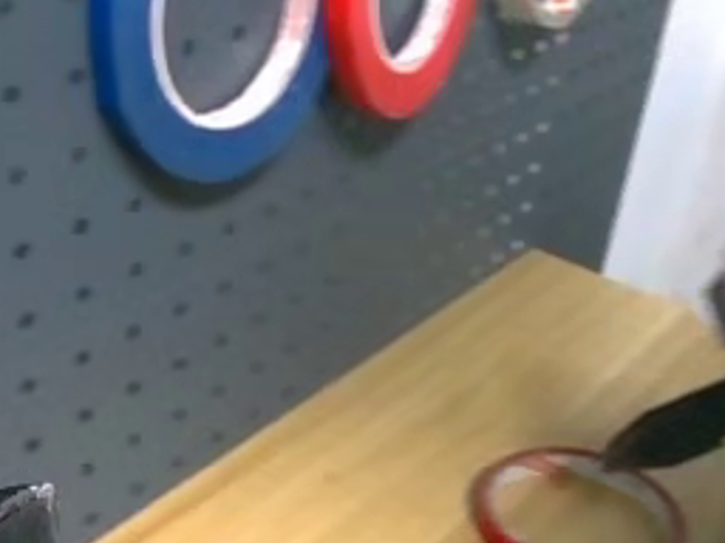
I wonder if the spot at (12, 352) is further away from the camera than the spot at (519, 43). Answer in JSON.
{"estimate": false}
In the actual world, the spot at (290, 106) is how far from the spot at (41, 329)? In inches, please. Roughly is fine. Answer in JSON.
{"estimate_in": 5}
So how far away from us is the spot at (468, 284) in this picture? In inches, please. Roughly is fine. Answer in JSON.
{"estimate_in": 25}
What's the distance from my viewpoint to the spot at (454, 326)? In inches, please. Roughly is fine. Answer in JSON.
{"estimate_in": 24}
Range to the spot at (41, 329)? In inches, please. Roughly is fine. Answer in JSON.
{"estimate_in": 14}
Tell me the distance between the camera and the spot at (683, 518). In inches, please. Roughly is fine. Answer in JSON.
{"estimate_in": 19}
